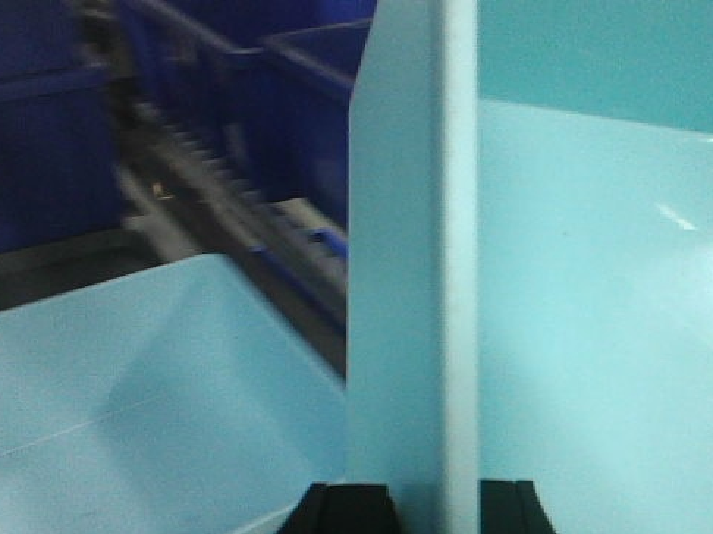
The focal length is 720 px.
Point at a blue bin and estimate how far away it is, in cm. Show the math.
Pixel: (35, 157)
Edge pixels: (18, 80), (40, 242)
Size in the image = √((40 - 18)² + (242 - 80)²) = 163 px
Actual size ≈ 16.4 cm
Depth = focal length × actual size / size in the image = 720 × 16.4 / 163 = 72.4 cm
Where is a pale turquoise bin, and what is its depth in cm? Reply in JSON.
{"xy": [147, 417], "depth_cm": 52.3}
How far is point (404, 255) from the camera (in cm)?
10.9
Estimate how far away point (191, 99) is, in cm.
88.5
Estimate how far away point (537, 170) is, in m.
0.206
